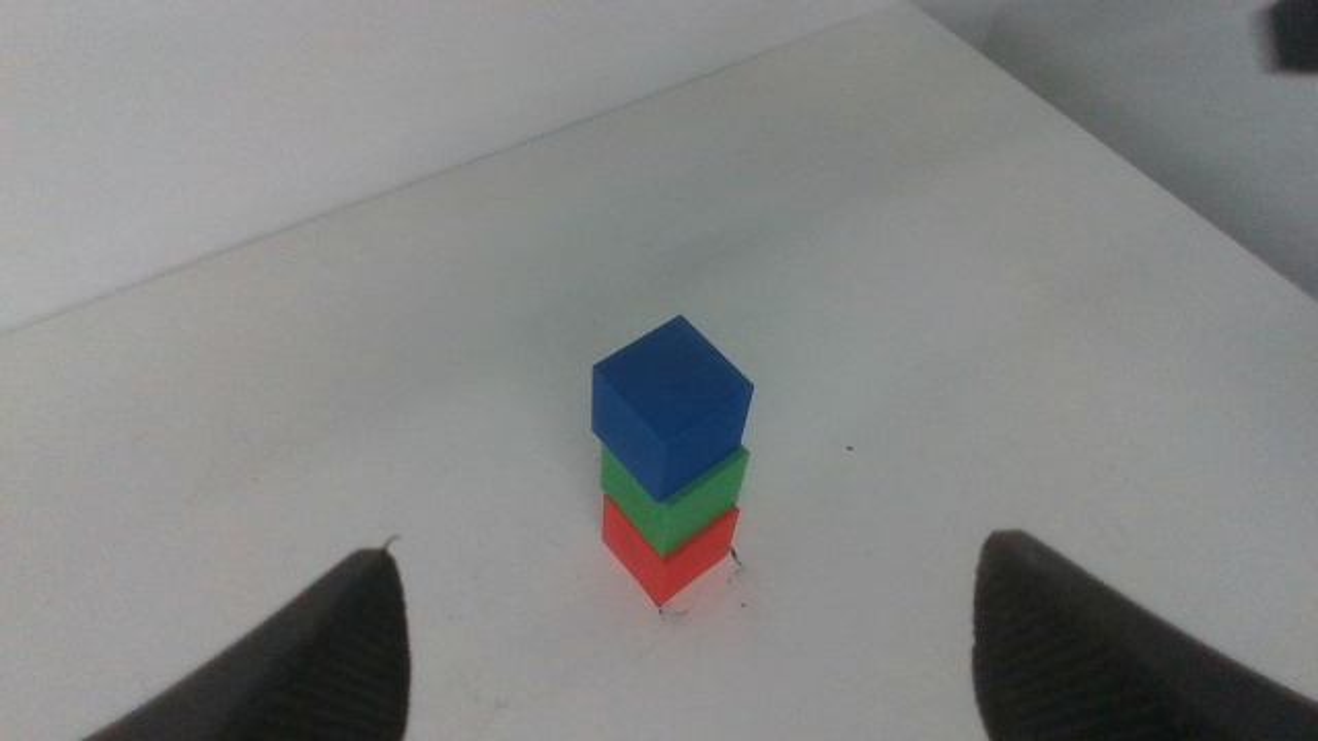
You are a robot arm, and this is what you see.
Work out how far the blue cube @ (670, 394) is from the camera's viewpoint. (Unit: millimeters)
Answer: 390
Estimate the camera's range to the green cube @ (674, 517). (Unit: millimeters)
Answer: 426
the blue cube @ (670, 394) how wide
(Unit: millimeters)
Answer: 65
